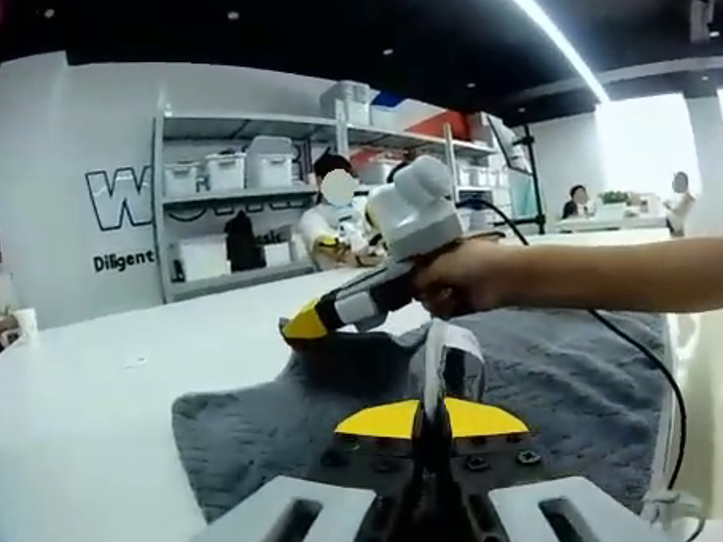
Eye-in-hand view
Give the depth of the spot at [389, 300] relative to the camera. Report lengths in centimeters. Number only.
27.0
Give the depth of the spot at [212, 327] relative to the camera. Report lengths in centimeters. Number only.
63.1
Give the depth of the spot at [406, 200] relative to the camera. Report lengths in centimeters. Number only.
25.9
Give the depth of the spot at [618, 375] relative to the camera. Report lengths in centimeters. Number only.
21.5
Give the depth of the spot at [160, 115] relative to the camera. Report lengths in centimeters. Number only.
178.6
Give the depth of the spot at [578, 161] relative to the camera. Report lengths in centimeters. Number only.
421.4
